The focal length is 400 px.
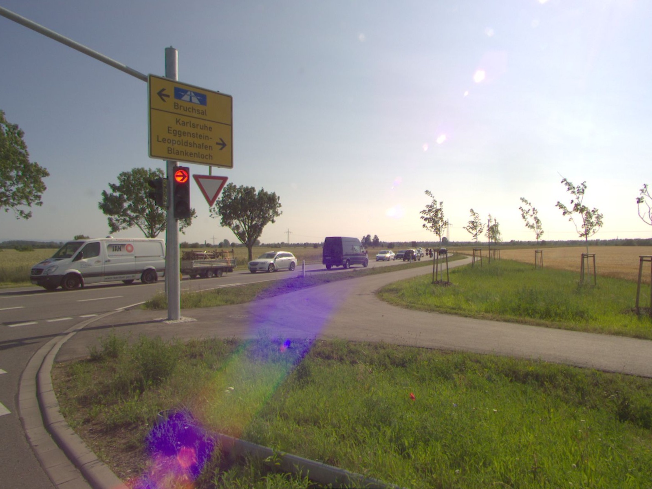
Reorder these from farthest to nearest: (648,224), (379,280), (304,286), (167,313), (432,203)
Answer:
(379,280)
(432,203)
(304,286)
(648,224)
(167,313)

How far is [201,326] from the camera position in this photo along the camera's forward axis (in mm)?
8841

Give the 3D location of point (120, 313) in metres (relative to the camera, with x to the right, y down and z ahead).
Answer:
(-5.16, 1.65, 10.15)

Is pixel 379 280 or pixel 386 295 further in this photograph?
pixel 379 280

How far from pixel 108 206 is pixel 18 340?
32464 millimetres

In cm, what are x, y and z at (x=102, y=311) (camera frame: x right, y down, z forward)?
(-578, 167, 1047)

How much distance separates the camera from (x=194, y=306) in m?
11.9

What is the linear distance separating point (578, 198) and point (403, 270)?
13959 mm

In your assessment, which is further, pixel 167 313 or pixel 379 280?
pixel 379 280

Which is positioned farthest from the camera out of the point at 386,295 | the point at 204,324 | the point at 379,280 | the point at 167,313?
the point at 379,280

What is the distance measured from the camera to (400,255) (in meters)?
63.5

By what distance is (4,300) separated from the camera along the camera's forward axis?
13828mm

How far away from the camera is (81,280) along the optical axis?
1831 centimetres

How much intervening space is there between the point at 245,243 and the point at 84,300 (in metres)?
38.4

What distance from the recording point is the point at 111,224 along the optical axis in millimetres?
37392

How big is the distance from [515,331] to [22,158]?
3326 centimetres

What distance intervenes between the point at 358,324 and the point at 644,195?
33.4 feet

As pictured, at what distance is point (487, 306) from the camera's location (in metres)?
12.1

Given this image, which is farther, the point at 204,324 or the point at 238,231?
the point at 238,231

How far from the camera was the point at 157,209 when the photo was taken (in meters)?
37.4

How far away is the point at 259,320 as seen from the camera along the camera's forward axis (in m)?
9.85

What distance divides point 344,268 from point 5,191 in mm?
25089

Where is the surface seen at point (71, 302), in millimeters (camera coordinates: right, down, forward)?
(-7990, 1757, 12753)
